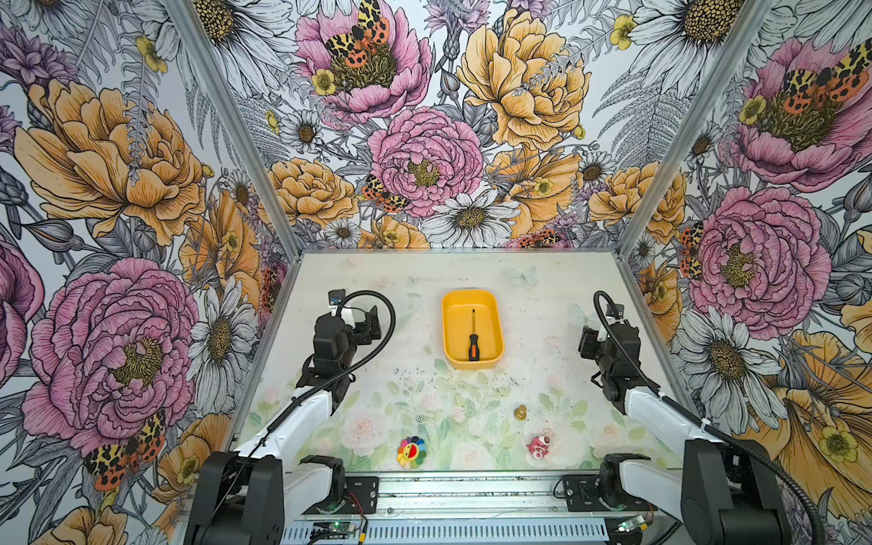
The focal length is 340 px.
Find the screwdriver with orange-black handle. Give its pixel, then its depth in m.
(474, 355), 0.941 m
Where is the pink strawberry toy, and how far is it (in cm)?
(538, 446), 77.8 cm
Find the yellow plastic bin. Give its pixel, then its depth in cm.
(458, 304), 109.1 cm
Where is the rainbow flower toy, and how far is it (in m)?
(412, 451), 0.801 m
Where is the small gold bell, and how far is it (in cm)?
(520, 413), 85.0 cm
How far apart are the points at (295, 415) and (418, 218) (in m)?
0.79
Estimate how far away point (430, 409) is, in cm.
87.8
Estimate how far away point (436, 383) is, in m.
0.92
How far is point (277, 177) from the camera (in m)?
1.05
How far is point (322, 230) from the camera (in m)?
1.21
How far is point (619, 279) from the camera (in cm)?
117.6
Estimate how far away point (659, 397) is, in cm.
57.5
